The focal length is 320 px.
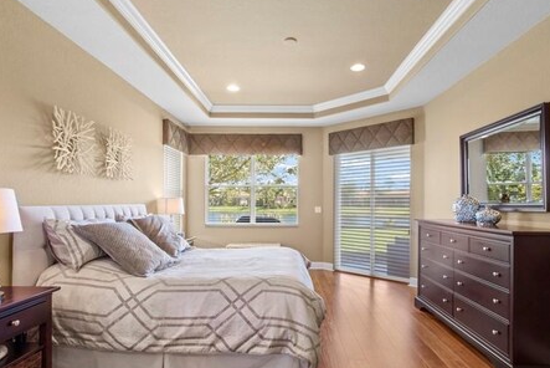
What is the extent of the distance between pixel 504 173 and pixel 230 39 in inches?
110

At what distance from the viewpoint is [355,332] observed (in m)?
2.78

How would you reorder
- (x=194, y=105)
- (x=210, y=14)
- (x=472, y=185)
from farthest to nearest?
(x=194, y=105) > (x=472, y=185) > (x=210, y=14)

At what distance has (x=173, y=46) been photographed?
330 centimetres

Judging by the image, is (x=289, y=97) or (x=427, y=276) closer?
(x=427, y=276)

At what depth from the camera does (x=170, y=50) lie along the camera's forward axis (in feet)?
11.1

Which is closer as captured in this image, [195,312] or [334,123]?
[195,312]

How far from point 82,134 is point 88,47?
0.78 metres

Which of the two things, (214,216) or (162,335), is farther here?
(214,216)

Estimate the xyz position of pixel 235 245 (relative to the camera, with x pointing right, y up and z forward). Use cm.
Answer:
(-63, -102, 513)

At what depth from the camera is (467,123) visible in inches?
134

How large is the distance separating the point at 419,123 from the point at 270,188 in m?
2.61

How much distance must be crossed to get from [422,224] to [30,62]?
378 cm

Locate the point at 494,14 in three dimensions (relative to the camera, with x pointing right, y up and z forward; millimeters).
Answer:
(1621, 1236, 2338)

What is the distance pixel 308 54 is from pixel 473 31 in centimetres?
150

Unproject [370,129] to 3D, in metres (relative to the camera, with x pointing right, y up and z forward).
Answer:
(1.50, 0.82, 4.90)

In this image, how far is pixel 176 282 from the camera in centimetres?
212

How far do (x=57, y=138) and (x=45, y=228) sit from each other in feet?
2.51

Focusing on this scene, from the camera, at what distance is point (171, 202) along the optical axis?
426 centimetres

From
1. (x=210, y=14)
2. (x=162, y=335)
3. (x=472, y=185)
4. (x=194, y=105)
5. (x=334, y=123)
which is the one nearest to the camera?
(x=162, y=335)

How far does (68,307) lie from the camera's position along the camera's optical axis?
81.9 inches

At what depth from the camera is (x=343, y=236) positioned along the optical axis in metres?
5.31

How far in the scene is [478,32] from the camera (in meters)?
2.58
